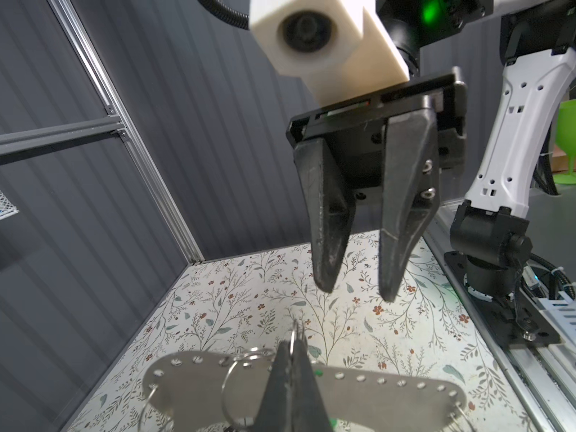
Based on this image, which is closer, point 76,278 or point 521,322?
point 521,322

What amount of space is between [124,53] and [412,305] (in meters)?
0.860

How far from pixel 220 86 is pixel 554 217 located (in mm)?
798

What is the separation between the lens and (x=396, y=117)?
0.392 ft

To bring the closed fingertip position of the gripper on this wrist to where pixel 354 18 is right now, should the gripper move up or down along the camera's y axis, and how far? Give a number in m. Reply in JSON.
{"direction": "up", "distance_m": 0.118}

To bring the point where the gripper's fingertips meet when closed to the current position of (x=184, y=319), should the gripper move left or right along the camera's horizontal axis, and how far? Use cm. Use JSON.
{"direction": "left", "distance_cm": 25.0}

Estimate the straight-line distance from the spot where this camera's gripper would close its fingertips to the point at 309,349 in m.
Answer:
0.369

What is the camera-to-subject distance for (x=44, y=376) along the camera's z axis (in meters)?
0.455

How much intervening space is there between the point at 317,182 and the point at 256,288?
20.28 inches

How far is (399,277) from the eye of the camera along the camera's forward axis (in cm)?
11.1

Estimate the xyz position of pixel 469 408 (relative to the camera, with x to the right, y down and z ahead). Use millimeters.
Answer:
(218, 217, 289)

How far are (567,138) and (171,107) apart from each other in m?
0.987

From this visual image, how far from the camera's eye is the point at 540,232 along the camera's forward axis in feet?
1.554

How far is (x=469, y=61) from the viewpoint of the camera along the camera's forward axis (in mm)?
534

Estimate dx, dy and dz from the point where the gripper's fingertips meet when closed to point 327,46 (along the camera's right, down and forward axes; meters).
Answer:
(0.016, -0.116, 0.005)

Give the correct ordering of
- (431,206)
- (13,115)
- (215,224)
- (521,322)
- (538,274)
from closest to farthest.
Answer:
1. (431,206)
2. (521,322)
3. (538,274)
4. (13,115)
5. (215,224)

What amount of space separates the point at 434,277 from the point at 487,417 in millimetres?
222

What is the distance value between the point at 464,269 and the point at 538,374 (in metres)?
0.180

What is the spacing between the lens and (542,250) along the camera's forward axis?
0.439 metres

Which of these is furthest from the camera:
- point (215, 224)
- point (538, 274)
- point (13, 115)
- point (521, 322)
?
point (215, 224)

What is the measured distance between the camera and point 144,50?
0.616 m

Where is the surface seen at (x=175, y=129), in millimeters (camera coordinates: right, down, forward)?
(-320, -230, 694)

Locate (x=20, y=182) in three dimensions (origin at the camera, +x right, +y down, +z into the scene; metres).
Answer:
(-0.514, -0.061, 0.470)

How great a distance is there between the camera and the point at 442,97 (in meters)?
0.122

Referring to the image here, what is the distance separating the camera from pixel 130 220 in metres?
0.681

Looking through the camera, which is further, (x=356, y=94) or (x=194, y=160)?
(x=194, y=160)

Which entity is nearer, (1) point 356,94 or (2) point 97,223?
(1) point 356,94
